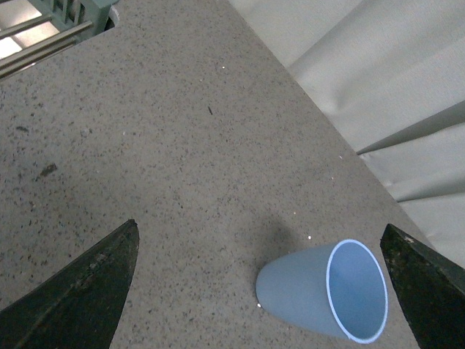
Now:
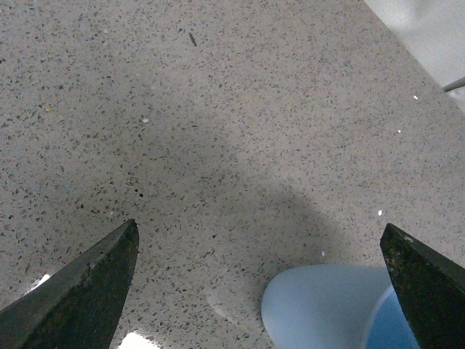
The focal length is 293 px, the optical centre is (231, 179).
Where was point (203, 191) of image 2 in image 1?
[218, 207]
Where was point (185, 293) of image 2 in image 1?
[209, 274]
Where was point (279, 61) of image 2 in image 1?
[260, 128]
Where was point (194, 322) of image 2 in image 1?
[215, 295]
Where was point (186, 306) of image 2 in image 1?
[210, 283]
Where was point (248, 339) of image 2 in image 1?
[248, 309]
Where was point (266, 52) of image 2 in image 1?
[252, 122]
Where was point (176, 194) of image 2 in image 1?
[202, 208]
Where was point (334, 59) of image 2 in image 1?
[292, 129]
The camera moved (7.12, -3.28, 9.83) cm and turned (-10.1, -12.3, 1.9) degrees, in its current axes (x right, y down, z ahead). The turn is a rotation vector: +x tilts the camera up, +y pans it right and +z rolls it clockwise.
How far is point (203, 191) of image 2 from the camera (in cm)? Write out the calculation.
Match in image 1: (218, 207)
Lens distortion: small
Corrected for the turn = (218, 207) rotated by (10.1, 12.3, -1.9) degrees = (282, 154)
Disparity in x = 282 - 203 = 79 px
Pixels from centre = 282 - 231 = 51 px
Depth = (focal length * move right - pixels from centre * move ahead) / disparity = (293 * 7.12 - 51 * 9.83) / 79 = (2086.16 - 501.33) / 79 = 1584.83 / 79 = 20.1 cm
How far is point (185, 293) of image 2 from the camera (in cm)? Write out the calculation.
Match in image 1: (209, 274)
Lens distortion: small
Corrected for the turn = (209, 274) rotated by (10.1, 12.3, -1.9) degrees = (274, 219)
Disparity in x = 274 - 185 = 89 px
Pixels from centre = 274 - 231 = 43 px
Depth = (focal length * move right - pixels from centre * move ahead) / disparity = (293 * 7.12 - 43 * 9.83) / 89 = (2086.16 - 422.69) / 89 = 1663.47 / 89 = 18.7 cm
